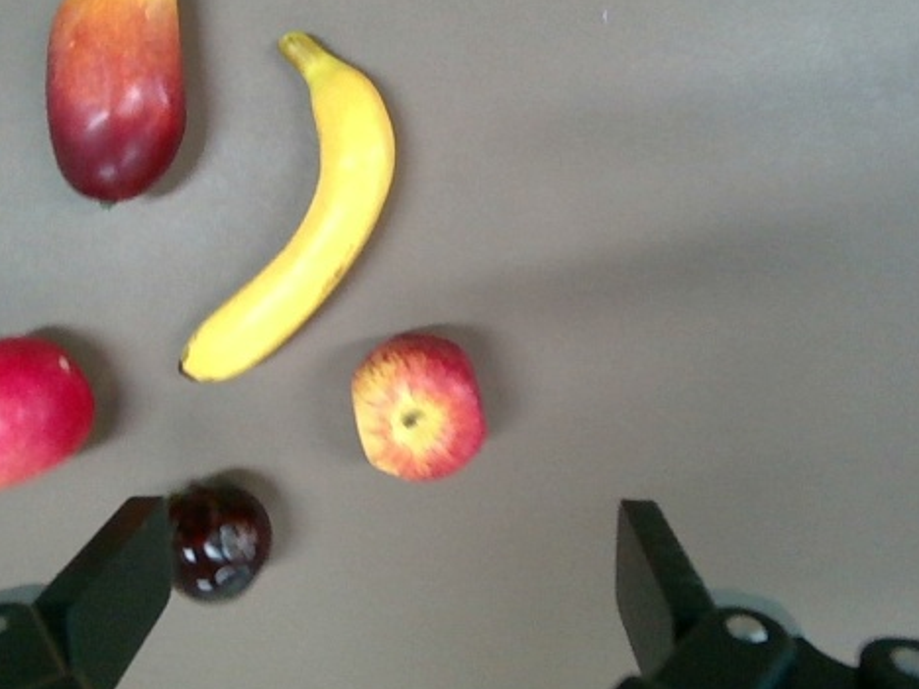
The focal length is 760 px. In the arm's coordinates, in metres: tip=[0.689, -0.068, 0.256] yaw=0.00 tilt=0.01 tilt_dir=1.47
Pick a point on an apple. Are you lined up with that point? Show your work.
Apple: pixel (415, 389)
Spot straight below the gripper: (420, 341)
Error right in the picture: about -0.002 m
Error up in the picture: about -0.020 m
Picture right, in the arm's axes = (cos(yaw), sin(yaw)) = (cos(0.00), sin(0.00)) = (1.000, 0.000)
Picture up, in the arm's axes = (-sin(yaw), cos(yaw)) = (0.000, 1.000)
Move = error right * picture right + error up * picture up = -0.002 * (1.000, 0.000) + (-0.020) * (0.000, 1.000) = (-0.002, -0.020) m
Target = tip + move = (0.689, -0.068) + (-0.002, -0.020) = (0.687, -0.088) m
Distance to move = sqrt((-0.002)^2 + (-0.020)^2) = 0.02010 m
Lined up (within 0.02 m)? 0.02010 >= 0.02, so no
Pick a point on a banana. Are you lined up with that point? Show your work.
Banana: pixel (279, 301)
Spot straight below the gripper: (420, 341)
Error right in the picture: about -0.071 m
Error up in the picture: about 0.021 m
Picture right, in the arm's axes = (cos(yaw), sin(yaw)) = (cos(0.00), sin(0.00)) = (1.000, 0.000)
Picture up, in the arm's axes = (-sin(yaw), cos(yaw)) = (0.000, 1.000)
Move = error right * picture right + error up * picture up = -0.071 * (1.000, 0.000) + 0.021 * (0.000, 1.000) = (-0.071, 0.021) m
Target = tip + move = (0.689, -0.068) + (-0.071, 0.021) = (0.618, -0.047) m
Distance to move = sqrt((-0.071)^2 + 0.021^2) = 0.074 m
Lined up (within 0.02 m)? 0.074 >= 0.02, so no
